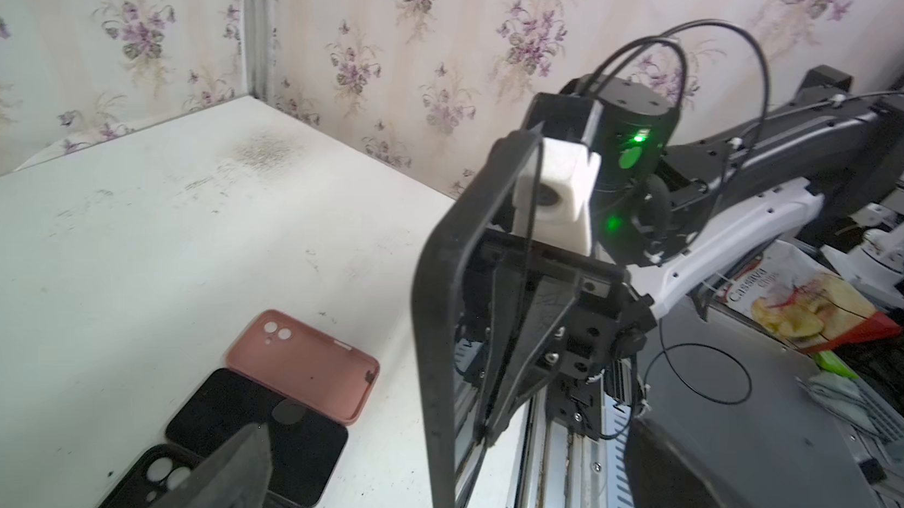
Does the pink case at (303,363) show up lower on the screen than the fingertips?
No

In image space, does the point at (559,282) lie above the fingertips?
Yes

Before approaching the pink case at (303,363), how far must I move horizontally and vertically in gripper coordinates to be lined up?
Left by 16.4 centimeters, down by 21.6 centimeters

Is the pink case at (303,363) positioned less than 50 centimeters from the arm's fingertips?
Yes

